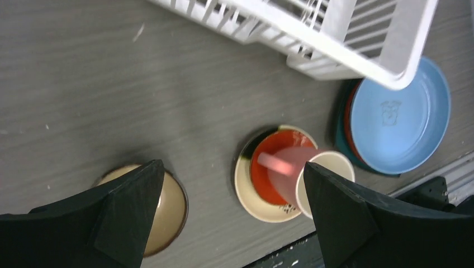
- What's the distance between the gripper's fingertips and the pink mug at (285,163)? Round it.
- Approximately 14 cm.
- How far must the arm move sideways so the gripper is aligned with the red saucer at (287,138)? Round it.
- Close to 8 cm right.
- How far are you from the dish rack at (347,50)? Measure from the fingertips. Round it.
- Roughly 18 cm.
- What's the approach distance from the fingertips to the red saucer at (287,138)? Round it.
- Something like 15 cm.
